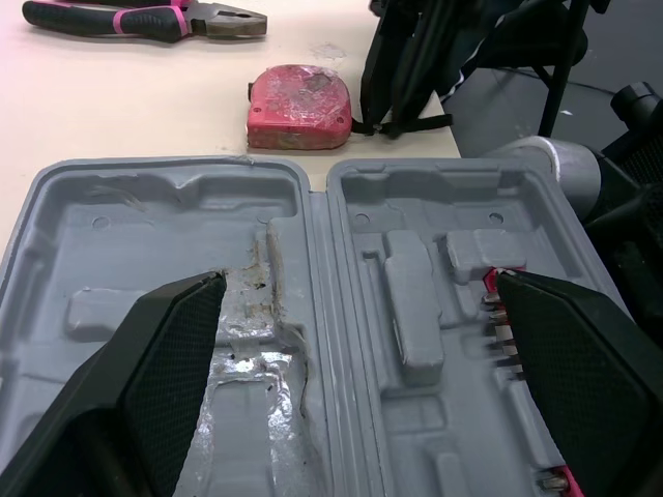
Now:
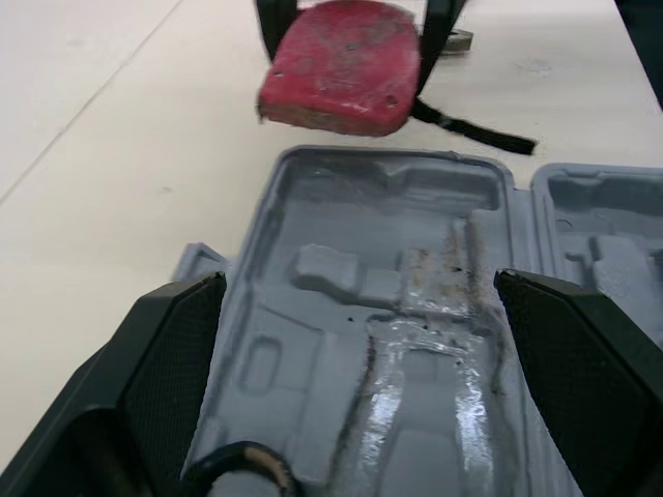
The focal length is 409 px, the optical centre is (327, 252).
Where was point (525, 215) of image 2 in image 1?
[324, 217]
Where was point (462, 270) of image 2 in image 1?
[266, 286]
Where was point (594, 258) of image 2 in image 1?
[386, 255]
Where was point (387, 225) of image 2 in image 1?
[184, 244]
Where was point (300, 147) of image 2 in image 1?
[66, 163]
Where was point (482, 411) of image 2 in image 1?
[294, 437]
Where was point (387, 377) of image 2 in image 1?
hidden
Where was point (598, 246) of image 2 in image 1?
[388, 243]
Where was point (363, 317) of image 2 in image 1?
hidden
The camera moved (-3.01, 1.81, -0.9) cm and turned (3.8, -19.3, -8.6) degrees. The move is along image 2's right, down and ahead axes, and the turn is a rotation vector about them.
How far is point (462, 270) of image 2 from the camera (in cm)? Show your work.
Match in image 1: (266, 286)
Lens distortion: small
With the camera's turn undone = (266, 286) rotated by (-3.8, 19.3, 8.6) degrees = (398, 315)
Disparity in x = 398 - 462 = -64 px
Pixels from centre = 398 - 327 = 71 px
Depth = (focal length × move right - pixels from centre × move ahead) / disparity = (409 × (-3.01) - 71 × (-0.9)) / (-64) = (-1231.09 - (-63.9)) / (-64) = -1167.19 / (-64) = 18.2 cm
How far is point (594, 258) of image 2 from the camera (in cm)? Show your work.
Match in image 1: (386, 255)
Lens distortion: small
With the camera's turn undone = (386, 255) rotated by (-3.8, 19.3, 8.6) degrees = (536, 305)
Disparity in x = 536 - 594 = -58 px
Pixels from centre = 536 - 327 = 209 px
Depth = (focal length × move right - pixels from centre × move ahead) / disparity = (409 × (-3.01) - 209 × (-0.9)) / (-58) = (-1231.09 - (-188.1)) / (-58) = -1042.99 / (-58) = 18.0 cm
